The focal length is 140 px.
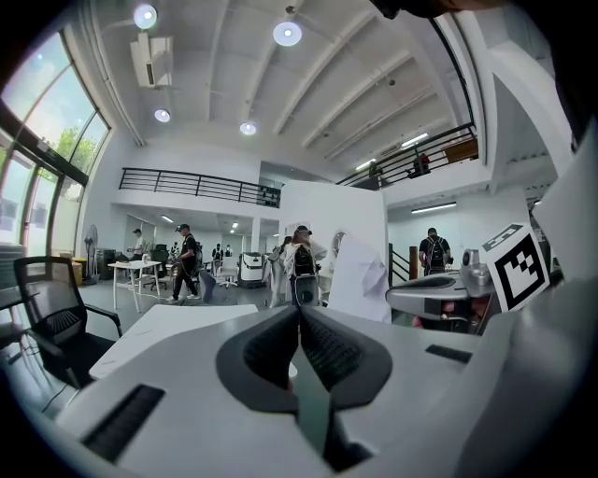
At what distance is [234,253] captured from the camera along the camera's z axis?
7.302 m

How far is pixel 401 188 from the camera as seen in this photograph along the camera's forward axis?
350.7cm

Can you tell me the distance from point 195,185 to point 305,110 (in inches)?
222.75

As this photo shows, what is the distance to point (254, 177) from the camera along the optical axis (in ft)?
19.722

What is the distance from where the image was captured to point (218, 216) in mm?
5448

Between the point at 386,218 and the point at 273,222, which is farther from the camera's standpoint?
the point at 273,222

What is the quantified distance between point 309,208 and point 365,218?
6.217 feet

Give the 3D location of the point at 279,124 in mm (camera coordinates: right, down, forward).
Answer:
(-936, -5271, 5572)

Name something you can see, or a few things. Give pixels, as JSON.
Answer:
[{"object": "paper", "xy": [361, 276]}]

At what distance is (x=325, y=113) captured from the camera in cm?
510.6

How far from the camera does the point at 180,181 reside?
14.631 feet

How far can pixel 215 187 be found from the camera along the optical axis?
5.106 metres

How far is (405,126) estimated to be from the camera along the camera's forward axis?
447.8 centimetres

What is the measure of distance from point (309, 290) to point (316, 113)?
7097mm

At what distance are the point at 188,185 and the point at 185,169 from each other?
29.32 inches

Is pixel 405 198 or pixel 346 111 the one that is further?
pixel 346 111

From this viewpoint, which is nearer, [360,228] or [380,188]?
[360,228]

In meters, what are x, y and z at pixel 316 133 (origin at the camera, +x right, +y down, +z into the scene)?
(0.798, -5.019, 5.971)
